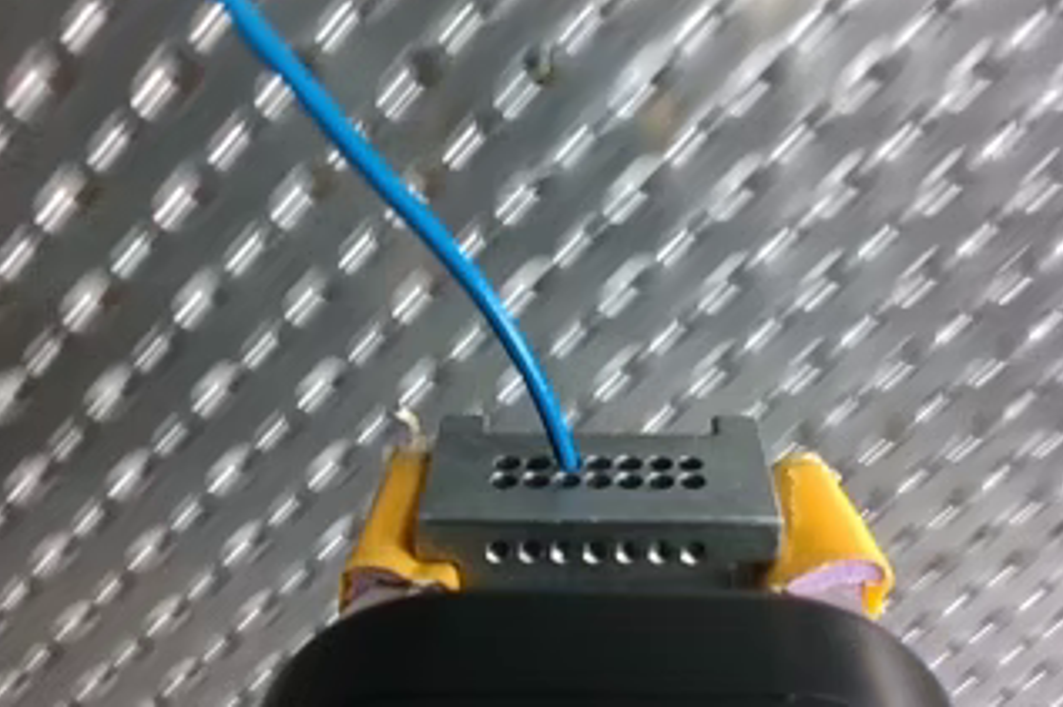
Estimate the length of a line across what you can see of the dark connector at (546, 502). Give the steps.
Real size ≈ 4.2 cm
Opposite edges: (417, 502), (776, 502)
Apparent size = 776 − 417 = 359 px
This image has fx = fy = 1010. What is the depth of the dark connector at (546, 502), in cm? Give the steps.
Depth = focal length × real size / apparent size = 1010 × 4.2 / 359 = 11.8 cm
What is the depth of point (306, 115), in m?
0.174
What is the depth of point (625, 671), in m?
0.079
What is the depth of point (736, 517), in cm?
11.5
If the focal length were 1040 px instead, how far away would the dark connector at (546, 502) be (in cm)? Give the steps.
Depth = focal length × real size / apparent size = 1040 × 4.2 / 359 = 12.2 cm
